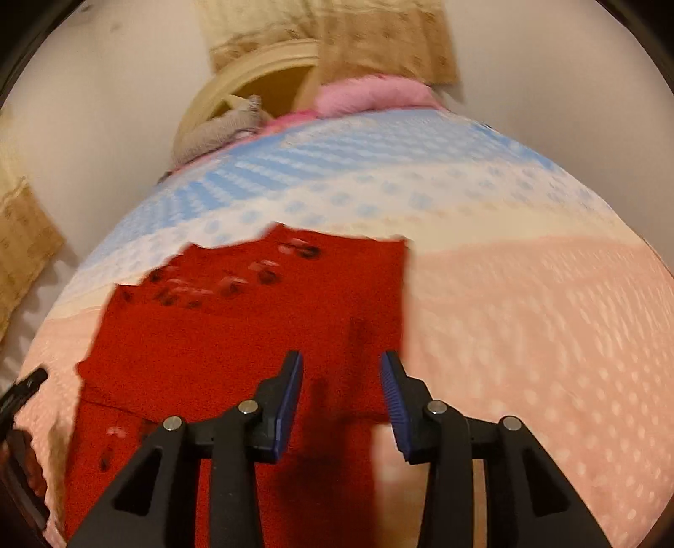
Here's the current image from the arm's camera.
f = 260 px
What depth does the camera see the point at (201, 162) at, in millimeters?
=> 1026
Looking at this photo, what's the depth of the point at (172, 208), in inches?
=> 22.8
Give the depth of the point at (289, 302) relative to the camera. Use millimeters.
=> 218
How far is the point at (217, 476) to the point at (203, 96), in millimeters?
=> 1976
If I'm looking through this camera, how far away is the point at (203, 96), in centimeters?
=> 118.9
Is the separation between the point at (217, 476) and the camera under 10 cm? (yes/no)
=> yes
